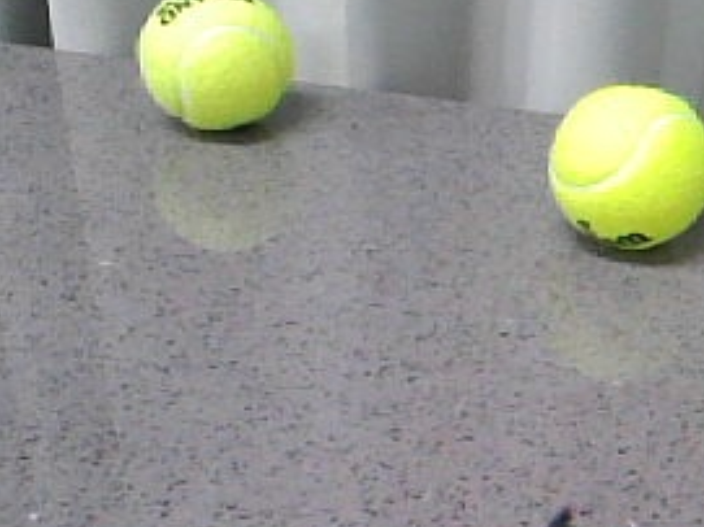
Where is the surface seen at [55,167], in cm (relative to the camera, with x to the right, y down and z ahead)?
(-12.8, -4.2, 58.9)

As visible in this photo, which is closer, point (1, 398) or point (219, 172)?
point (1, 398)

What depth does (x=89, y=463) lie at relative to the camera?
40.8 centimetres

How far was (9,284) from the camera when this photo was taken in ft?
1.645

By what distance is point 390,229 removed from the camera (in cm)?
53.8

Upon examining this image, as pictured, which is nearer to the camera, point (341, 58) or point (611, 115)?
point (611, 115)

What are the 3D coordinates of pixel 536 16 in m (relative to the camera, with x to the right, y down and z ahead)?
(0.092, -0.124, 0.638)

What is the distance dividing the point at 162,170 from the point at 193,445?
7.92 inches

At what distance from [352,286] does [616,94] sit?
130 millimetres

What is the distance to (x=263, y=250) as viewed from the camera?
524 mm

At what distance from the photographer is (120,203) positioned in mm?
557

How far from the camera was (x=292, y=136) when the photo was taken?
2.025 ft

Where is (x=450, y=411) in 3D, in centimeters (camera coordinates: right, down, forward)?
(3.3, 5.0, 42.7)

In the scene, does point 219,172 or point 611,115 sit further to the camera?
point 219,172

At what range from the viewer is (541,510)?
0.383 metres

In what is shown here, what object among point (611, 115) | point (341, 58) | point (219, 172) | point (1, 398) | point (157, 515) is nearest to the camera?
point (157, 515)

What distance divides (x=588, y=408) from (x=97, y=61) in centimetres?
37.5

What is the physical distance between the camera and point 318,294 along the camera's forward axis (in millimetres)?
493

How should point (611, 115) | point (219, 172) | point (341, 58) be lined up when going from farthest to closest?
point (341, 58), point (219, 172), point (611, 115)

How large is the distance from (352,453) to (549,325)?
0.103 meters

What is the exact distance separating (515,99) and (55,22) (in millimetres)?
249

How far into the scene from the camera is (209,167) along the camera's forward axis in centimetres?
58.9

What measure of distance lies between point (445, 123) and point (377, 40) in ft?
0.196
